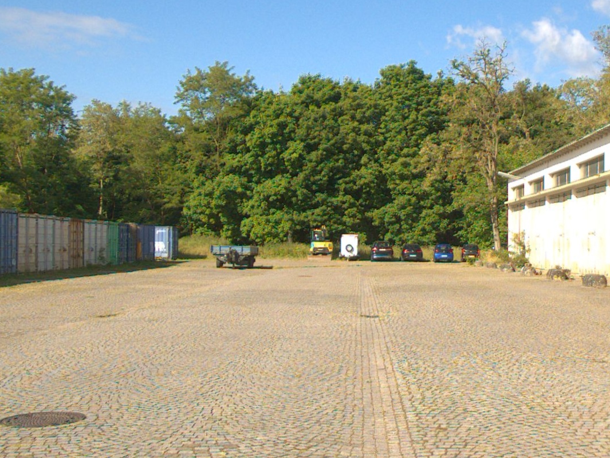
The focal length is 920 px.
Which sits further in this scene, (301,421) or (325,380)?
(325,380)

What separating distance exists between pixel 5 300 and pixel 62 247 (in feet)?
64.9

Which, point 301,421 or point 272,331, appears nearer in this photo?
point 301,421

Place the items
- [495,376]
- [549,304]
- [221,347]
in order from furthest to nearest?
[549,304] → [221,347] → [495,376]

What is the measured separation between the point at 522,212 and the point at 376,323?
37.8 m

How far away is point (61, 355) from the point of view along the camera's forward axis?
13466 millimetres

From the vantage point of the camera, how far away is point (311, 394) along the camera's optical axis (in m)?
9.62

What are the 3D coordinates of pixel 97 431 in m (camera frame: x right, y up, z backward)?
(-1.73, -1.62, -7.92)

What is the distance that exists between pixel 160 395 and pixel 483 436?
3.63 m

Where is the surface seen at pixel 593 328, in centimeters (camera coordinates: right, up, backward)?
(498, -163, -1567)

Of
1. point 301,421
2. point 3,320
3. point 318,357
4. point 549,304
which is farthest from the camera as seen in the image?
point 549,304

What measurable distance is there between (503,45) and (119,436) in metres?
57.9

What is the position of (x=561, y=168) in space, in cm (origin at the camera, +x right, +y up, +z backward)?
(1248, 283, -4423)

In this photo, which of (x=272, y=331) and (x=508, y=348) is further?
(x=272, y=331)

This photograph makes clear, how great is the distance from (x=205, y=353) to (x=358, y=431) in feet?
19.4

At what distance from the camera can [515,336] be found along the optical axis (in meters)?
15.0

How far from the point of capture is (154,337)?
1588 centimetres

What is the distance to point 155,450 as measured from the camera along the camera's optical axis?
7111 millimetres

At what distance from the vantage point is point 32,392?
9899 millimetres

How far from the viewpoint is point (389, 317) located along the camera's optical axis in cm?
2058

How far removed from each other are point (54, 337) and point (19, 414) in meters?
8.37

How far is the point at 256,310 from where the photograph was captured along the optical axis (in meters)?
22.1

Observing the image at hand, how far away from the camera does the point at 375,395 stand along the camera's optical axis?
967 centimetres
